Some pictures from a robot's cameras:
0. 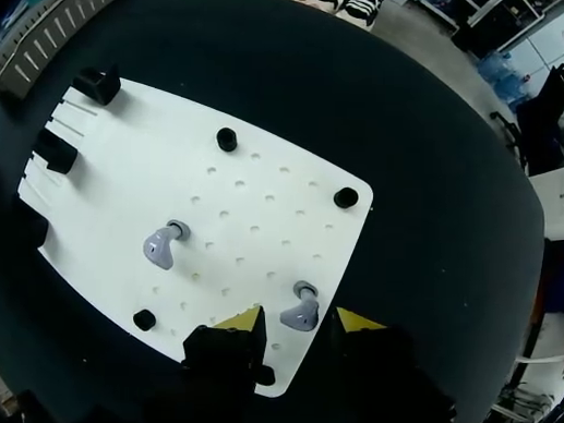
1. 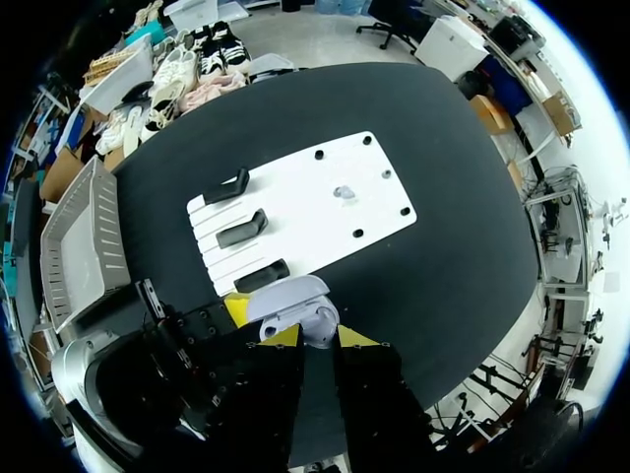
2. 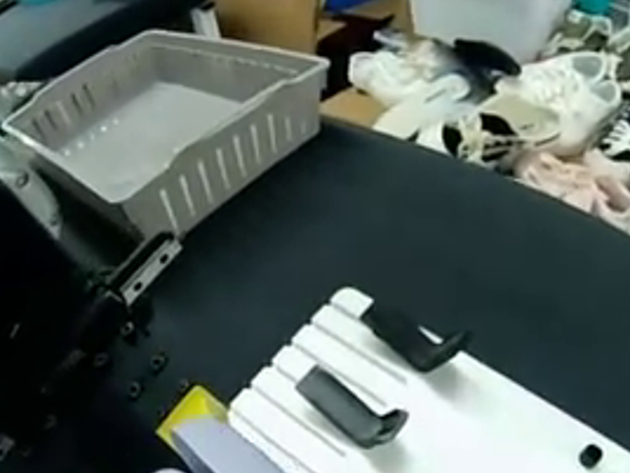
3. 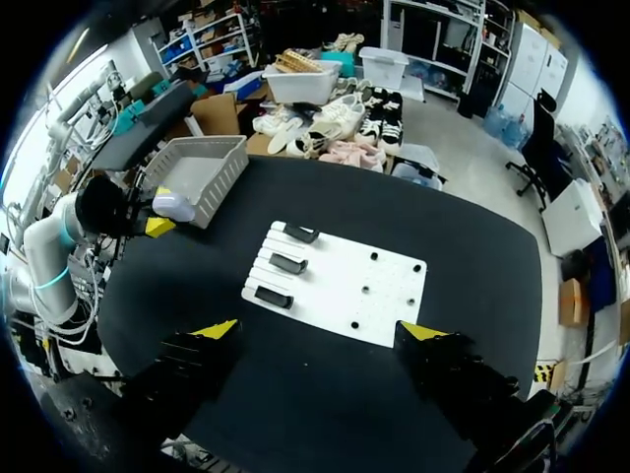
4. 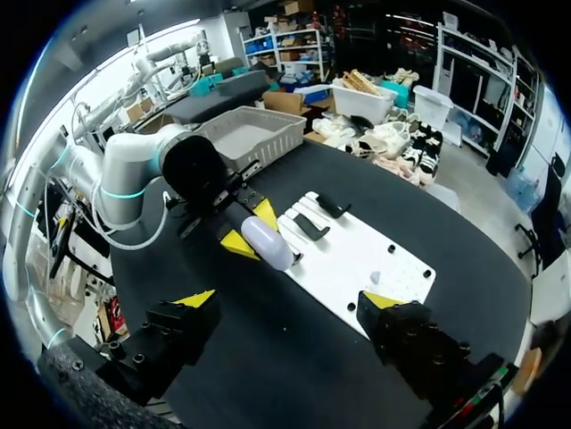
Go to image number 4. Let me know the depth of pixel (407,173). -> 65.4cm
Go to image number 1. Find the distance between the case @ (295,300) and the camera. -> 10.5cm
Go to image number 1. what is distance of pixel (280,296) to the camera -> 10.5cm
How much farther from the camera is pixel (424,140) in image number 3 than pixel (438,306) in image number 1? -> 128.4cm
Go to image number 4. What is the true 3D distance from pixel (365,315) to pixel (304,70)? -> 394.0cm
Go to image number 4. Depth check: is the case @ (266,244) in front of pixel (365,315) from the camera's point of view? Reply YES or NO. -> NO
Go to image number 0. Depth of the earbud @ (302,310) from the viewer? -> 9.9cm
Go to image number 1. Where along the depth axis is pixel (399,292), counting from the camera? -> 28.0cm
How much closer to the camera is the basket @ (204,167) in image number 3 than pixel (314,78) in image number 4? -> 217.2cm
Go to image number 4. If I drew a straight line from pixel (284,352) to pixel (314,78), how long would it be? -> 380.9cm
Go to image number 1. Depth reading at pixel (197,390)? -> 10.9cm
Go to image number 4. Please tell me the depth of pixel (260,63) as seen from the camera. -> 305.2cm
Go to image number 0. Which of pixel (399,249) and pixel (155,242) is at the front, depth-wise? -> Pixel (155,242)
